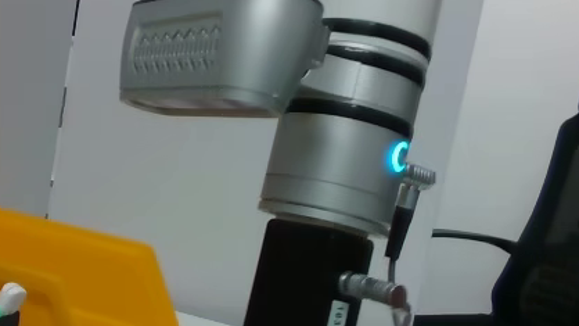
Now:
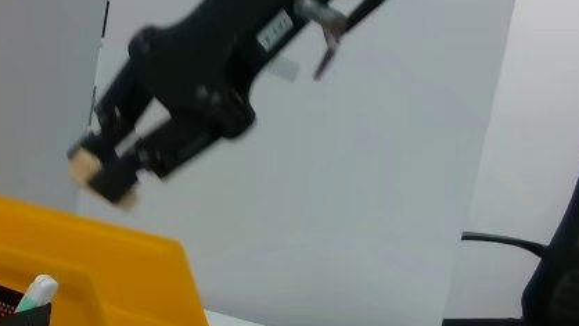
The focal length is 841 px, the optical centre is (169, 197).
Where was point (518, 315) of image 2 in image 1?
[488, 311]
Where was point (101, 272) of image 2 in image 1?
[72, 277]
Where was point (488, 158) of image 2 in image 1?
[458, 156]
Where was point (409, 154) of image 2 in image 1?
hidden
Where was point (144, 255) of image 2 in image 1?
[115, 260]
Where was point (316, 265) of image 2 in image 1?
hidden
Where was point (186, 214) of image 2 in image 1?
[158, 216]
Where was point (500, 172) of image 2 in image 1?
[470, 170]
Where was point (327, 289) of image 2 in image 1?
hidden
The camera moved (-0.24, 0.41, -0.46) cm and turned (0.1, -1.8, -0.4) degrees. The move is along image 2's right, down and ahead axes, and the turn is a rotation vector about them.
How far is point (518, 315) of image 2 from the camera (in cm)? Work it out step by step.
Match in image 1: (488, 311)
Lens distortion: small
Without the rotation = (488, 311) rotated by (-0.1, 1.8, 0.4) degrees = (518, 316)
Shift in y = 316 - 315 = 1 px, too small to triangulate
Depth ≈ 238.7 cm
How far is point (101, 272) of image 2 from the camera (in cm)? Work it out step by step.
Match in image 1: (72, 277)
Lens distortion: small
Without the rotation = (72, 277) rotated by (-0.1, 1.8, 0.4) degrees = (98, 278)
Shift in y = 278 - 272 = 6 px, too small to triangulate
Depth ≈ 62.7 cm
